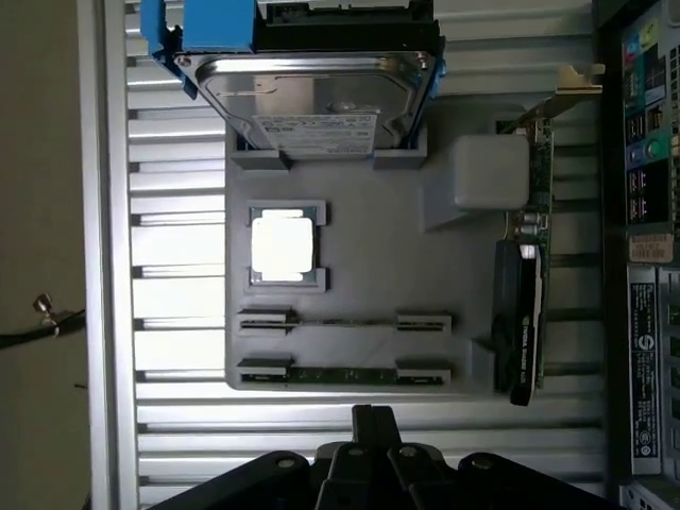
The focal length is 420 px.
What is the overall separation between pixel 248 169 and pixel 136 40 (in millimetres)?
137

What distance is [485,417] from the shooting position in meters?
0.30

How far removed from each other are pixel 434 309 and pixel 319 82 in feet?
0.61

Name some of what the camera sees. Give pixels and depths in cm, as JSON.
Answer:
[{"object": "gray tray", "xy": [372, 235], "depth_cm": 30.2}]

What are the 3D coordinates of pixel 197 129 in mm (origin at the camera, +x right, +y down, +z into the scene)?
(-108, -99, 316)

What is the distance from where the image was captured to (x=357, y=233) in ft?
0.99

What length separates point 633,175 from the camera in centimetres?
27.5

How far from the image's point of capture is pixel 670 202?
0.24 meters

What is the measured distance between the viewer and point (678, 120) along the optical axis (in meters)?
0.23

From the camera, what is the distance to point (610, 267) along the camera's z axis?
28.5cm

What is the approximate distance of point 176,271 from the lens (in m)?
0.32

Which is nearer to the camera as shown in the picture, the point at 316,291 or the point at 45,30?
the point at 316,291

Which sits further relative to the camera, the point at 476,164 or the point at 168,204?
the point at 168,204

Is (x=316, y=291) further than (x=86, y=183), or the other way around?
(x=86, y=183)

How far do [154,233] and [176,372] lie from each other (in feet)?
0.35

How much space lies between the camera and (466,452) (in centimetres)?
30.5

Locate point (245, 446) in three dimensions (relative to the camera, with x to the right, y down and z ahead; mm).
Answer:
(-70, 141, 314)

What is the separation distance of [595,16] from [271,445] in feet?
1.27
